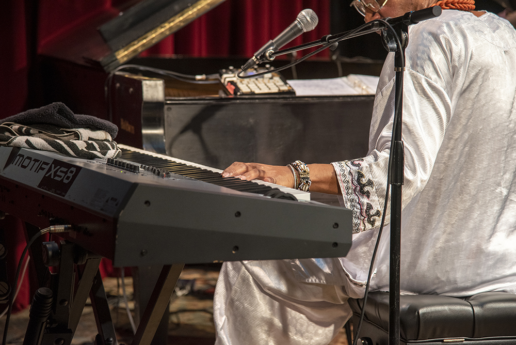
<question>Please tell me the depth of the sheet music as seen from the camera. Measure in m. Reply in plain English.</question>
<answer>Roughly 3.69 m from the viewpoint.</answer>
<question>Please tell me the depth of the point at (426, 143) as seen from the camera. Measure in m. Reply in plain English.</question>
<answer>Roughly 2.16 m from the viewpoint.</answer>
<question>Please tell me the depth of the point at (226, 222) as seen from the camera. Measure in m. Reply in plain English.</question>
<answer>Roughly 1.78 m from the viewpoint.</answer>
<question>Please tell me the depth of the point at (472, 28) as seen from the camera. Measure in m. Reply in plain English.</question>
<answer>Roughly 2.27 m from the viewpoint.</answer>
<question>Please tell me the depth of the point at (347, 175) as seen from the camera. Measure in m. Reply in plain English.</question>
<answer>Roughly 2.15 m from the viewpoint.</answer>
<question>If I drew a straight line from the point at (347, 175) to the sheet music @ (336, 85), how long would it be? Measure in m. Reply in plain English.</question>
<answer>Estimated: 1.59 m.</answer>
